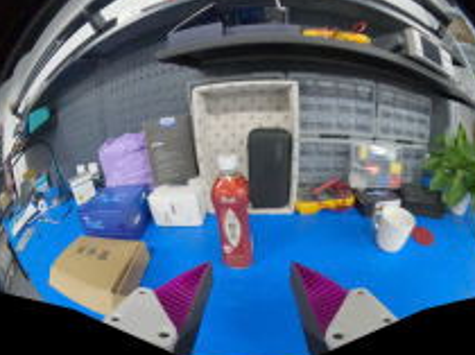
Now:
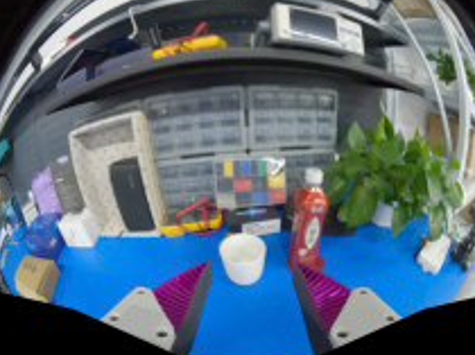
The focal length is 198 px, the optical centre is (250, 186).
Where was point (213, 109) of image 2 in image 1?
[351, 96]
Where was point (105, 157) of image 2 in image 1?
[232, 124]
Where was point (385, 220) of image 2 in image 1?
[460, 208]
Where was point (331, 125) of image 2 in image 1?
[426, 126]
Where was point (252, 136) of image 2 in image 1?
[379, 126]
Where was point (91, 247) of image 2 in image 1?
[198, 226]
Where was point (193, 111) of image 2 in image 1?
[334, 95]
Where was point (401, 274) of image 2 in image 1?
[472, 247]
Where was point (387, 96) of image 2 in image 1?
[452, 107]
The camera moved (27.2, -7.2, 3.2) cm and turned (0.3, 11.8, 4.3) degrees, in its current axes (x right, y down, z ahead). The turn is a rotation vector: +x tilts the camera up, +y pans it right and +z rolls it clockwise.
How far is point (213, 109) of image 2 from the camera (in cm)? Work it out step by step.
In image 1: (351, 96)
Lens distortion: too large to triangulate
Depth ~ 49.3 cm
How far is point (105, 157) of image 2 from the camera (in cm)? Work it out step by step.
In image 1: (232, 124)
Lens distortion: too large to triangulate
Depth ~ 47.5 cm
